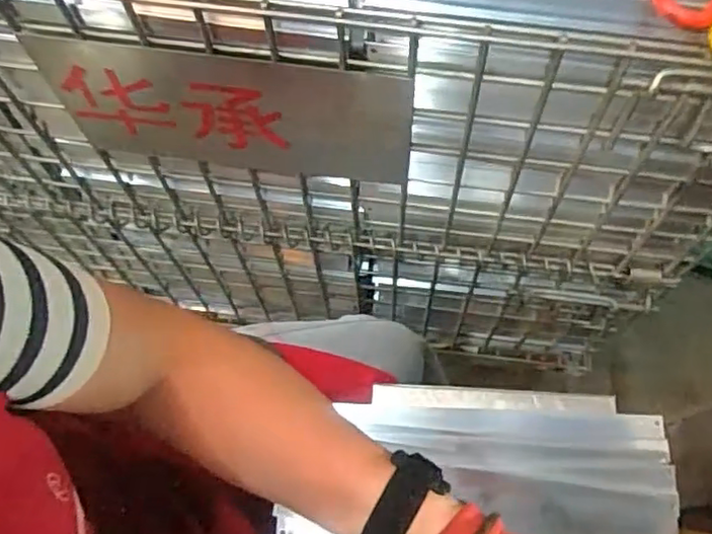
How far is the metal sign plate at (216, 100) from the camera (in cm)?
55.5
